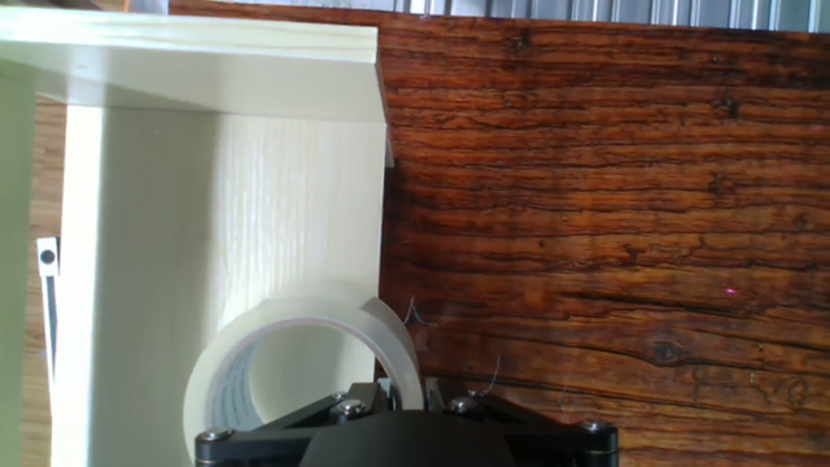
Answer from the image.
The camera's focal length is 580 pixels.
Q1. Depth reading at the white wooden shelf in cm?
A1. 31.0

